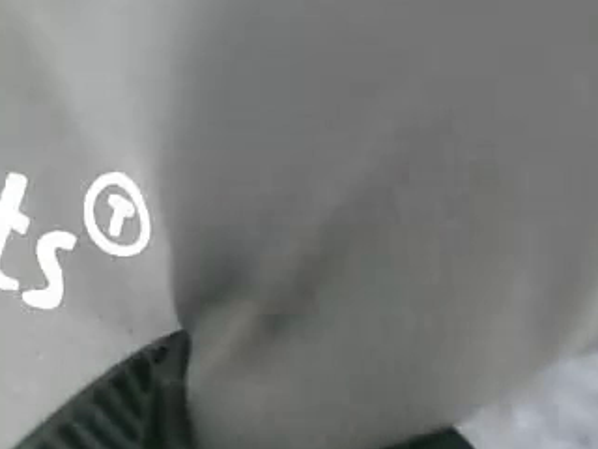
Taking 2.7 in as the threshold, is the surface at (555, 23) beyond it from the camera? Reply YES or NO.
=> YES
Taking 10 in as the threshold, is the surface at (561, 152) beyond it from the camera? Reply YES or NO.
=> NO
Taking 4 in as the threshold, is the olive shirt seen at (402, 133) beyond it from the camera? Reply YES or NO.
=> YES
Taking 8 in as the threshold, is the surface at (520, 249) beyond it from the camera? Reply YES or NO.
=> NO
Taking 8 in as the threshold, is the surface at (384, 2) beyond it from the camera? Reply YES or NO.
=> NO
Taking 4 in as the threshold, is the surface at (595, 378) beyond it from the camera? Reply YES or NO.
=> YES
